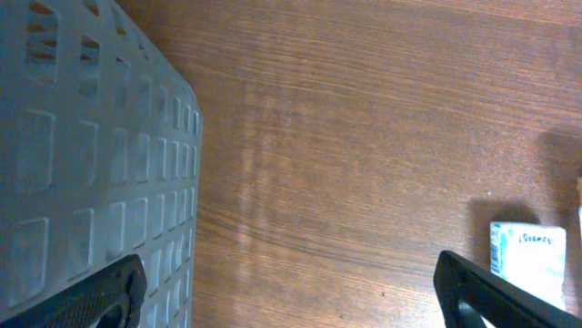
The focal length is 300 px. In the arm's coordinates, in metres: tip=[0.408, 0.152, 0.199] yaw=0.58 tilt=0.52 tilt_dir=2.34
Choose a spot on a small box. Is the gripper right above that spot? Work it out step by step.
Small box: at (526, 260)
Going straight down, the gripper lands at: (312, 208)
Offset right in the image ≈ 0.187 m
Offset up in the image ≈ -0.038 m
Image right, in the arm's axes = (cos(yaw), sin(yaw)) = (cos(0.58), sin(0.58)) = (0.836, 0.548)
Image up, in the arm's axes = (-sin(yaw), cos(yaw)) = (-0.548, 0.836)
Move = offset right × image right + offset up × image up = 0.187 × (0.836, 0.548) + (-0.038) × (-0.548, 0.836) = (0.177, 0.071) m
Goal = tip + move = (0.408, 0.152) + (0.177, 0.071) = (0.585, 0.223) m
Length of the move = √(0.177² + 0.071²) = 0.191 m
Lined up (within 0.02 m)? 0.191 ≥ 0.02, so no
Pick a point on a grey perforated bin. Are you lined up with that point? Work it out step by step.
Grey perforated bin: at (91, 137)
Going straight down, the gripper lands at: (312, 208)
Offset right in the image ≈ -0.087 m
Offset up in the image ≈ 0.046 m
Image right, in the arm's axes = (cos(yaw), sin(yaw)) = (cos(0.58), sin(0.58)) = (0.836, 0.548)
Image up, in the arm's axes = (-sin(yaw), cos(yaw)) = (-0.548, 0.836)
Move = offset right × image right + offset up × image up = -0.087 × (0.836, 0.548) + 0.046 × (-0.548, 0.836) = (-0.098, -0.009) m
Goal = tip + move = (0.408, 0.152) + (-0.098, -0.009) = (0.310, 0.143) m
Length of the move = √((-0.098)² + (-0.009)²) = 0.098 m
Lined up (within 0.02 m)? 0.098 ≥ 0.02, so no
